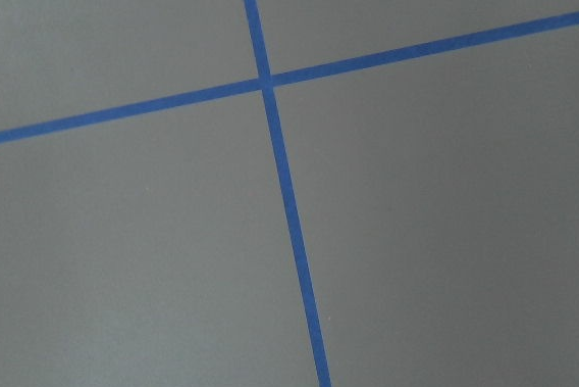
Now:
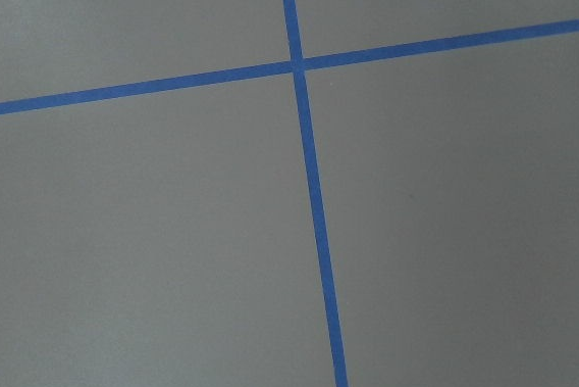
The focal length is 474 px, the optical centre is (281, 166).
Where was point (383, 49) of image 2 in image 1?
[352, 60]
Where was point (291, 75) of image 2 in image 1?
[259, 92]
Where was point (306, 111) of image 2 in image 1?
[277, 128]
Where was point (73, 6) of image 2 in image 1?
[39, 36]
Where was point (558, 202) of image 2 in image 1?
[540, 208]
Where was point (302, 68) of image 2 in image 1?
[270, 85]
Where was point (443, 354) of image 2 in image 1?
[429, 365]
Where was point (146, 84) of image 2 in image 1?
[116, 110]
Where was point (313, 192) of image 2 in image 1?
[289, 209]
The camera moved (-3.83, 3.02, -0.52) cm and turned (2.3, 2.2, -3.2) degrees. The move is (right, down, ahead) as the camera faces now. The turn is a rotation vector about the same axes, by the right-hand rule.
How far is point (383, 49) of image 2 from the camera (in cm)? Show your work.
Match in image 1: (352, 60)
Lens distortion: small
With the camera's turn undone = (352, 60) rotated by (-2.3, -2.2, 3.2) degrees = (338, 84)
Parallax in x = 338 - 383 = -45 px
Pixels from centre = 338 - 281 = 57 px
Depth = (focal length · move right - pixels from centre · move ahead) / parallax = (474 · (-3.83) - 57 · (-0.52)) / (-45) = (-1815.42 - (-29.64)) / (-45) = -1785.78 / (-45) = 39.7 cm
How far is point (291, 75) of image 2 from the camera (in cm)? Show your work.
Match in image 1: (259, 92)
Lens distortion: small
With the camera's turn undone = (259, 92) rotated by (-2.3, -2.2, 3.2) degrees = (245, 110)
Parallax in x = 245 - 291 = -46 px
Pixels from centre = 245 - 281 = -36 px
Depth = (focal length · move right - pixels from centre · move ahead) / parallax = (474 · (-3.83) - (-36) · (-0.52)) / (-46) = (-1815.42 - 18.72) / (-46) = -1834.14 / (-46) = 39.9 cm
